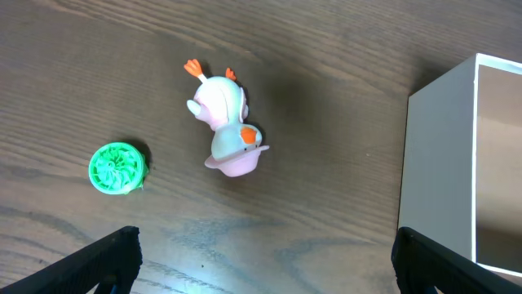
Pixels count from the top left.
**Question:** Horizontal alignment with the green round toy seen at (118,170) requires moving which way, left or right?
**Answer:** Left

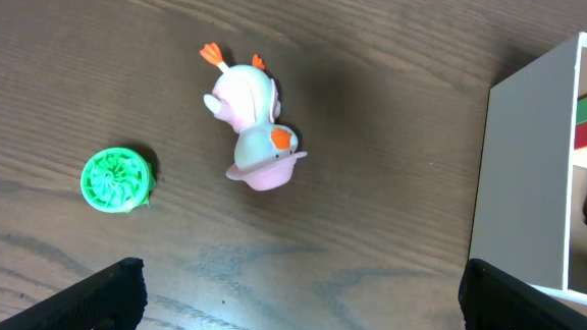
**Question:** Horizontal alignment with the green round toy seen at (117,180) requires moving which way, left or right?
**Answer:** Left

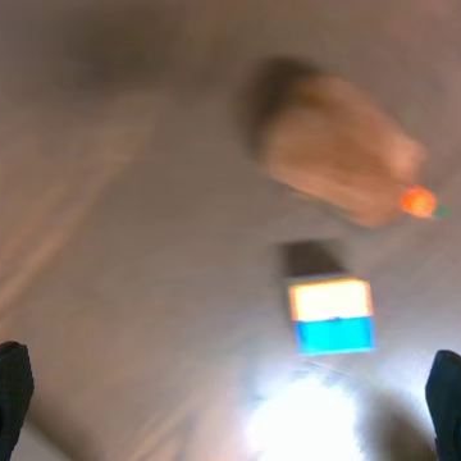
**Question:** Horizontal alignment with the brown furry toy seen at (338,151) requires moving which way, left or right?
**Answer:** Right

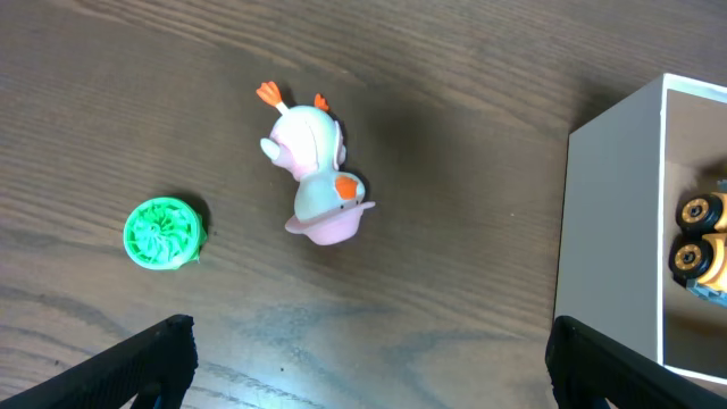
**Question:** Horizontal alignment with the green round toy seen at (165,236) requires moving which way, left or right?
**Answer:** Left

